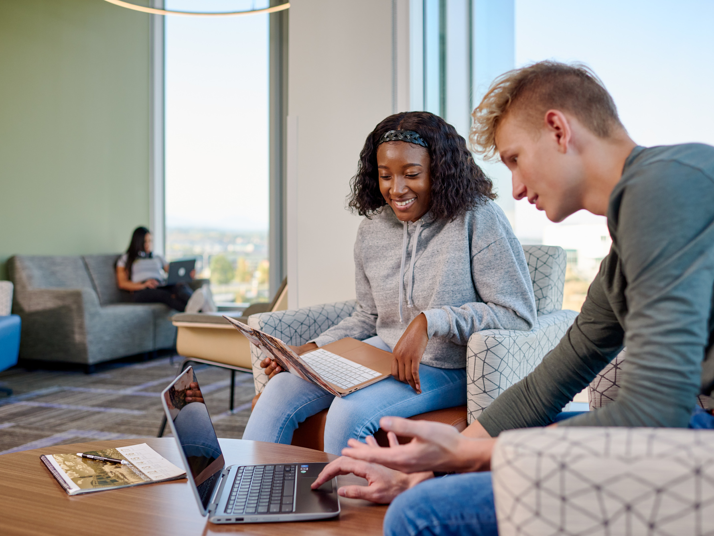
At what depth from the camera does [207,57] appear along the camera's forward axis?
5667 millimetres

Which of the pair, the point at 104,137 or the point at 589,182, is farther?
the point at 104,137

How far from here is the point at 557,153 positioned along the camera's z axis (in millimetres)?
787

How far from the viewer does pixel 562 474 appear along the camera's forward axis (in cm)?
53

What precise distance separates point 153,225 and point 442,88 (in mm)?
4222

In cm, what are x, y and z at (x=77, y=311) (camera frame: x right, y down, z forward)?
(-205, 32, 414)

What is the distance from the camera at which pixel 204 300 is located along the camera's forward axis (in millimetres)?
4124

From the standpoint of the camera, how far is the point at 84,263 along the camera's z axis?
4.97 m

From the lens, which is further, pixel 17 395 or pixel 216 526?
pixel 17 395

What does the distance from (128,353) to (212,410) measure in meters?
1.80

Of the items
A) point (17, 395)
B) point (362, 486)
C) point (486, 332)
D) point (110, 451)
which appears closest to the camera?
point (362, 486)

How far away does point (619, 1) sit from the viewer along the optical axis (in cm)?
227

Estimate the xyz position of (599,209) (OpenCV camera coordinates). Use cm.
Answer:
(35, -8, 80)

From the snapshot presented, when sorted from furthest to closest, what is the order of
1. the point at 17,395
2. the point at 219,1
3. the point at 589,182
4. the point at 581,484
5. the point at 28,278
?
the point at 28,278
the point at 17,395
the point at 219,1
the point at 589,182
the point at 581,484

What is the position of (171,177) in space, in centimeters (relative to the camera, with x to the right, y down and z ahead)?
(-196, -95, 595)

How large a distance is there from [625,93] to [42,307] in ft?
13.5

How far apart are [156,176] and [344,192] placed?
4016 millimetres

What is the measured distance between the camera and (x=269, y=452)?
116 cm

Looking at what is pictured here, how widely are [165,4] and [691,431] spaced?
2.59 meters

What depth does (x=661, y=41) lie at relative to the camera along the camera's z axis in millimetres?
2188

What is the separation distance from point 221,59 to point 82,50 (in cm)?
125

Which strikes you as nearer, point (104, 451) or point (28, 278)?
point (104, 451)

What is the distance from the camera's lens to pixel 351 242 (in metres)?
2.58
